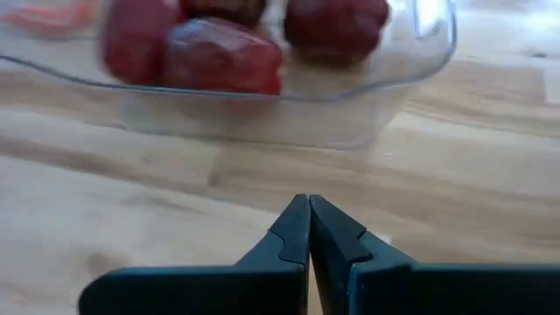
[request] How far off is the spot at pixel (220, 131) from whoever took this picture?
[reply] around 0.244 m
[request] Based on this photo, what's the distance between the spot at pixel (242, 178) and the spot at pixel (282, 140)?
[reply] around 0.045 m
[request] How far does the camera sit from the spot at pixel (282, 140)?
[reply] around 0.238 m
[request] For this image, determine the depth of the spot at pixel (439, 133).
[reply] around 0.230 m
